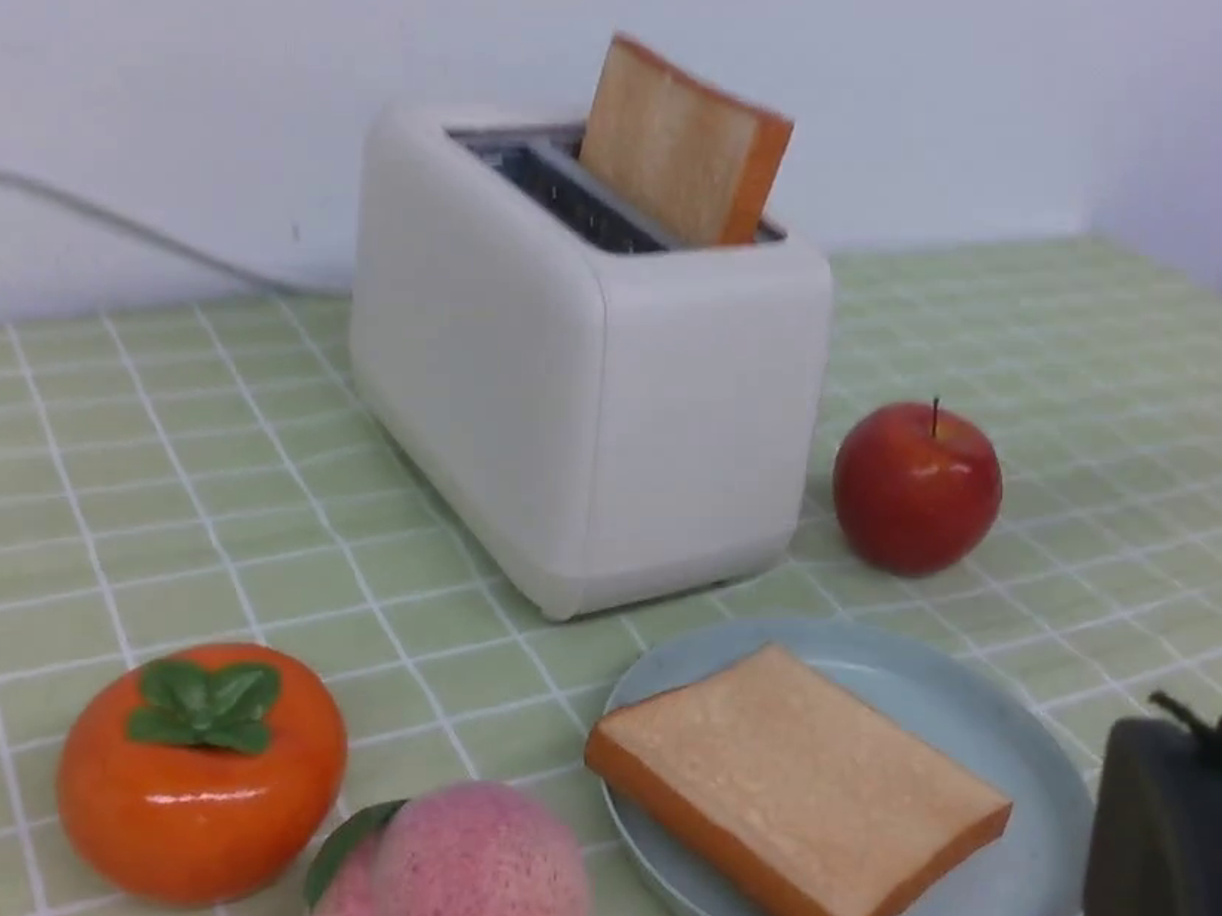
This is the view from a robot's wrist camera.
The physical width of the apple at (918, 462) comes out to 7.8 cm.
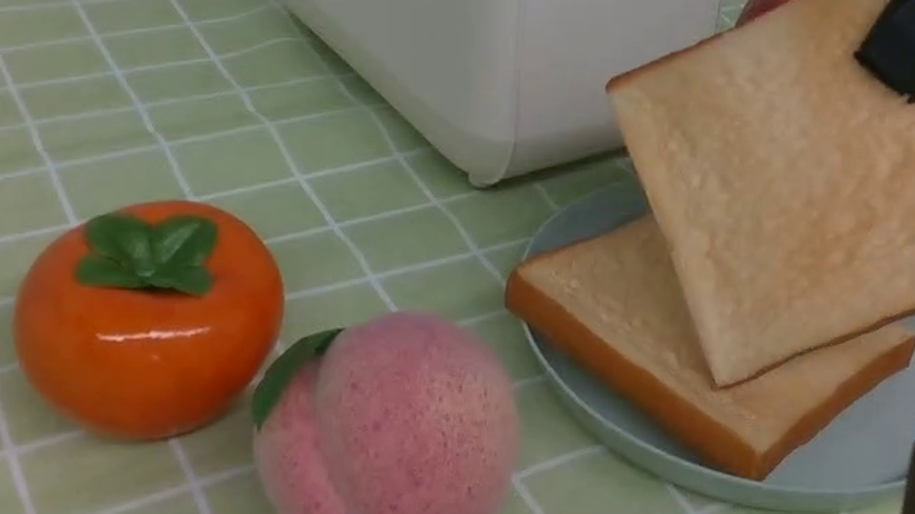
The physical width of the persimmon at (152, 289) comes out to 7.8 cm.
